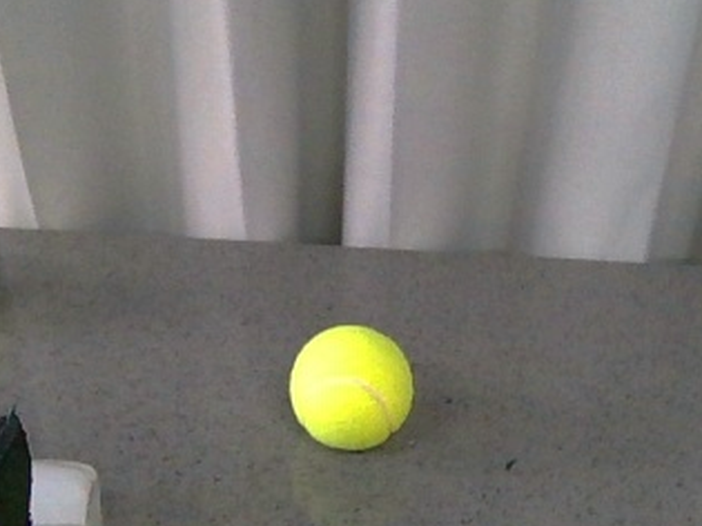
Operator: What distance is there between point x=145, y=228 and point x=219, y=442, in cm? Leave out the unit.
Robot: 28.4
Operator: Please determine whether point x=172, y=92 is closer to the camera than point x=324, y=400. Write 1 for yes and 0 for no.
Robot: 0
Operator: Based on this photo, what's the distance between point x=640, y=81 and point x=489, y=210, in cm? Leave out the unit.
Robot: 15.3
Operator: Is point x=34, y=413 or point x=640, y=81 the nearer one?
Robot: point x=34, y=413
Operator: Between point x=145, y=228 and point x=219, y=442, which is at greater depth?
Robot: point x=145, y=228
